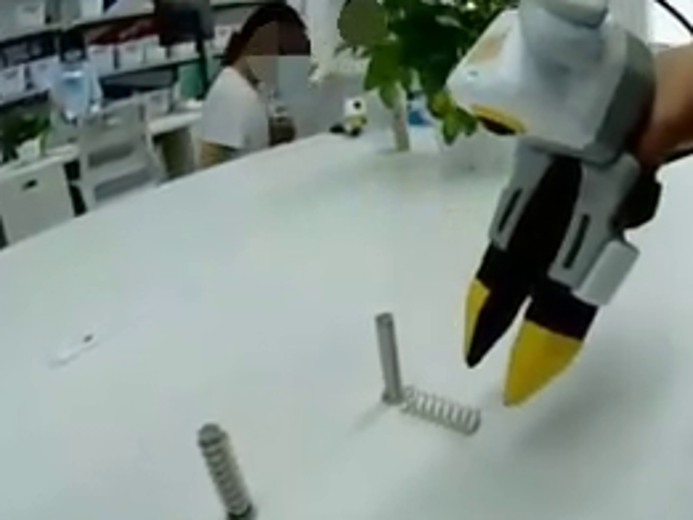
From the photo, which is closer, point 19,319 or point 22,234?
point 19,319

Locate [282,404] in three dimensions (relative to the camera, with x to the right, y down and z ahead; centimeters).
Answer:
(-4.4, 9.5, 36.5)

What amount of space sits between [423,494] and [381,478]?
0.027 metres

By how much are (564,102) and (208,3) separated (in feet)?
14.046

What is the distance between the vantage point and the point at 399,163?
3.366 feet

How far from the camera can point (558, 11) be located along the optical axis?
0.190 m

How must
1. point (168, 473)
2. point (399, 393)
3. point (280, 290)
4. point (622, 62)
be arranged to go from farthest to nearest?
point (280, 290) → point (399, 393) → point (168, 473) → point (622, 62)

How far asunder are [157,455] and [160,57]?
5.614 metres

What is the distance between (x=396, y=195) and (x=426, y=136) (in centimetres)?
47.4

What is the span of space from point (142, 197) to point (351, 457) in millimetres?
954

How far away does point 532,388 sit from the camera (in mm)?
258

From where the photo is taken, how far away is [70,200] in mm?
2671

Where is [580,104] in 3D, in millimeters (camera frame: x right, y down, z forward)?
(94, -65, 210)

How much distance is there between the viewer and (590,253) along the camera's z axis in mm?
232

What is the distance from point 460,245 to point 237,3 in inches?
238.24

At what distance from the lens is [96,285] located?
655mm

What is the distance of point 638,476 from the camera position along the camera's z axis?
0.794 feet

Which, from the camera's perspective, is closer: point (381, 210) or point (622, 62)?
point (622, 62)

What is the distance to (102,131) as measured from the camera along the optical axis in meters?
2.784

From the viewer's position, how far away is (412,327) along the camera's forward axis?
43.4 centimetres

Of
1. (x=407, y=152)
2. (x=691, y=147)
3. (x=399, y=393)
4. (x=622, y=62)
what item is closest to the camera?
(x=622, y=62)

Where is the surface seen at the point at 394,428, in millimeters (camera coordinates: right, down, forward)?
(26, 99, 321)

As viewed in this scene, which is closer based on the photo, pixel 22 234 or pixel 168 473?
pixel 168 473
